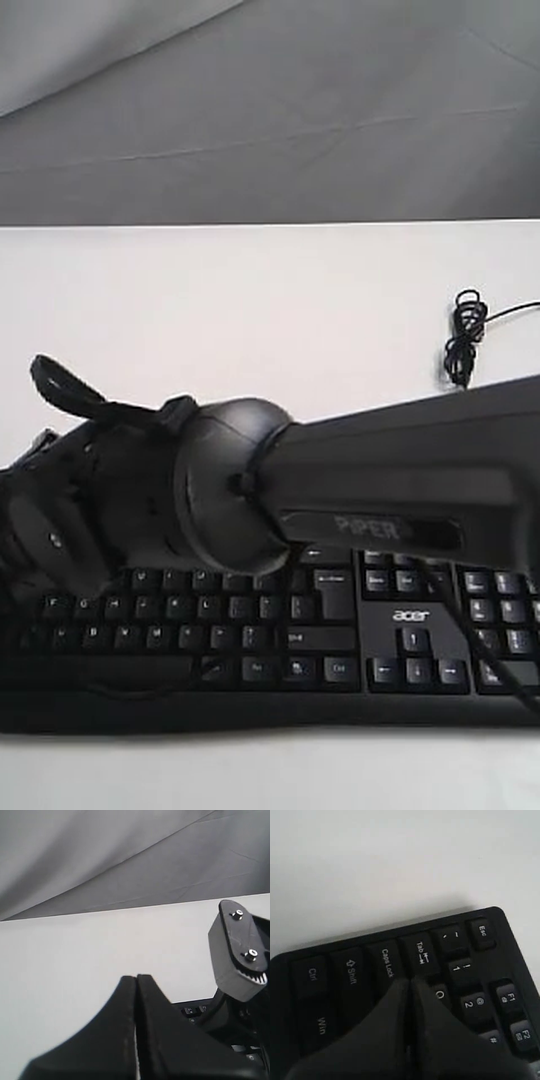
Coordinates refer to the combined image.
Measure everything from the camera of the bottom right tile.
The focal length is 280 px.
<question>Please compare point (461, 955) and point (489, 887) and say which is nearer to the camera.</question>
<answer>point (461, 955)</answer>
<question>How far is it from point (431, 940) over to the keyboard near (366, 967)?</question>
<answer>3.8 cm</answer>
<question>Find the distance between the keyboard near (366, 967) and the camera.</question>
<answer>14.4 cm</answer>
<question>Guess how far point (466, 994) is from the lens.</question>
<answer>14.5 cm</answer>
